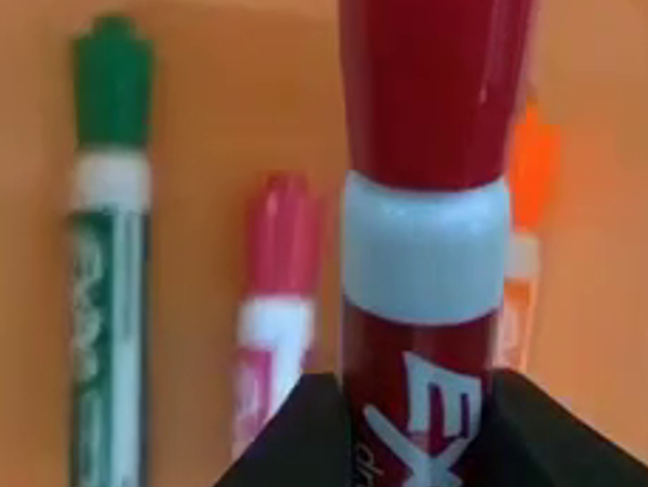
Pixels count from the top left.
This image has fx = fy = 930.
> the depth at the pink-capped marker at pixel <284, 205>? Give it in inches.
Around 8.1in.
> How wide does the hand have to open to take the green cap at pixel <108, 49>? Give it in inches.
Approximately 0.6in.
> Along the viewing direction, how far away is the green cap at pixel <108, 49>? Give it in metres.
I'd estimate 0.193m.
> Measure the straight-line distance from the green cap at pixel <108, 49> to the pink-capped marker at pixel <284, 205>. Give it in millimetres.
Roughly 49mm in a straight line.
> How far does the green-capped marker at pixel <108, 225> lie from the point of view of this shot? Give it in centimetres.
Looks like 19.6cm.
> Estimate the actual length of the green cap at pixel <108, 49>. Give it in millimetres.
Roughly 27mm.
